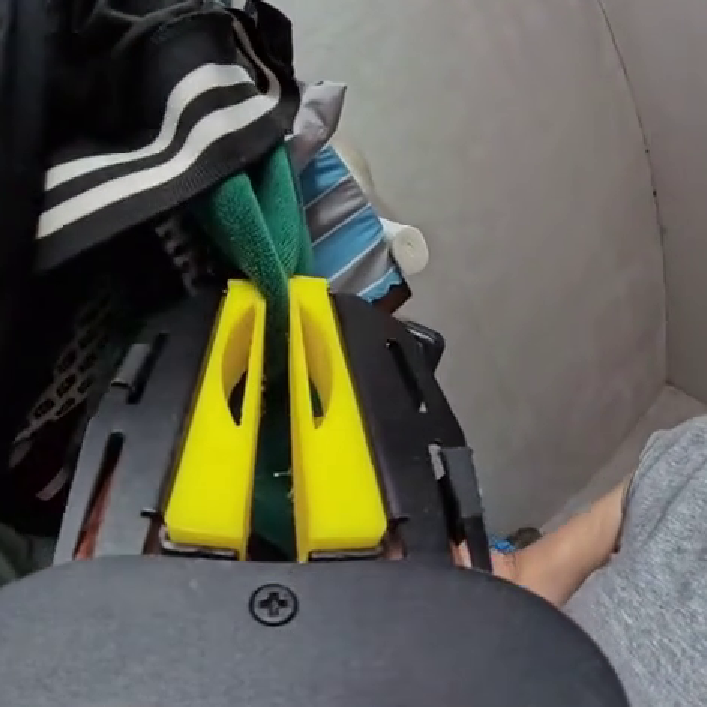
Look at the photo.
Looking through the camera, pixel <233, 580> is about 5 cm away.
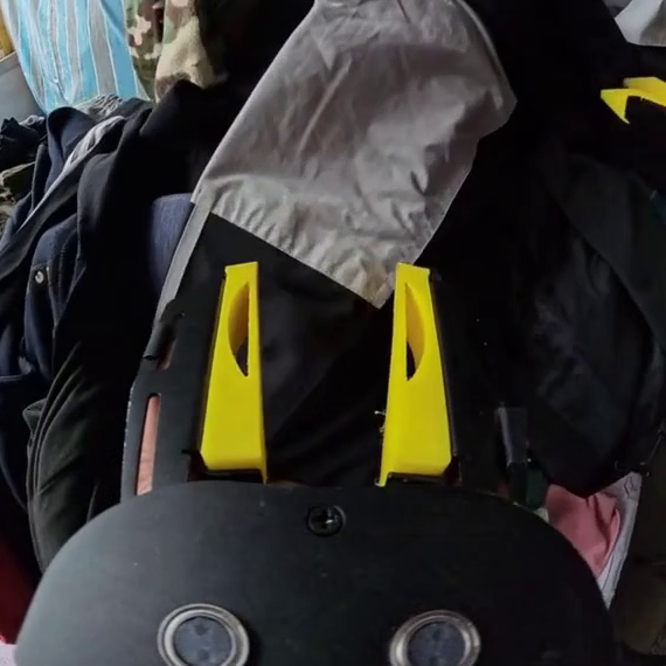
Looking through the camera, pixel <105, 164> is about 21 cm away.
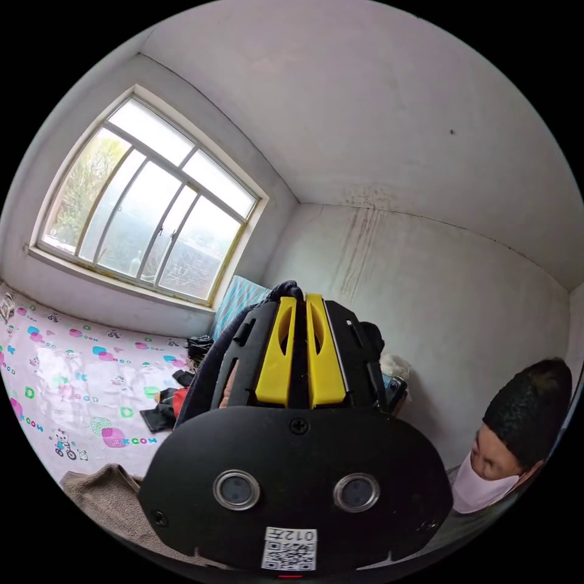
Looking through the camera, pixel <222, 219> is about 205 cm away.
